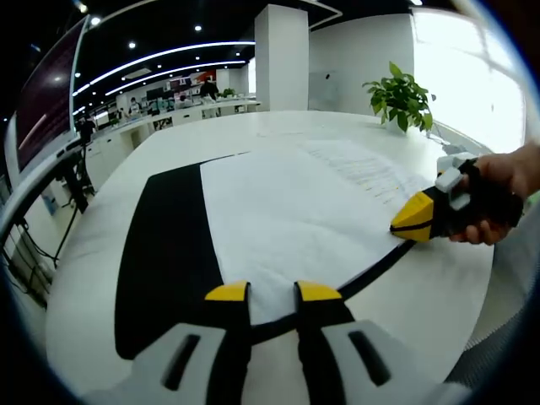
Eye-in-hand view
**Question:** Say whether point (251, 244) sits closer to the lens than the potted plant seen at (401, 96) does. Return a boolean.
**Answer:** True

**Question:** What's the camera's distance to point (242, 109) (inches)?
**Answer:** In this image, the depth of point (242, 109) is roughly 171.8 in.

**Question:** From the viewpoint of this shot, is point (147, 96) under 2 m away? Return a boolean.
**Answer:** False

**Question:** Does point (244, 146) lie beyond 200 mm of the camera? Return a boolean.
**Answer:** True

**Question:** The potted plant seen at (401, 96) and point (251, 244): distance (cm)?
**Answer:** Point (251, 244) lies at a distance from the potted plant seen at (401, 96) of about 93.3 cm.

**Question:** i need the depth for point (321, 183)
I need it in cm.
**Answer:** In this image, the depth of point (321, 183) is roughly 23.3 cm.

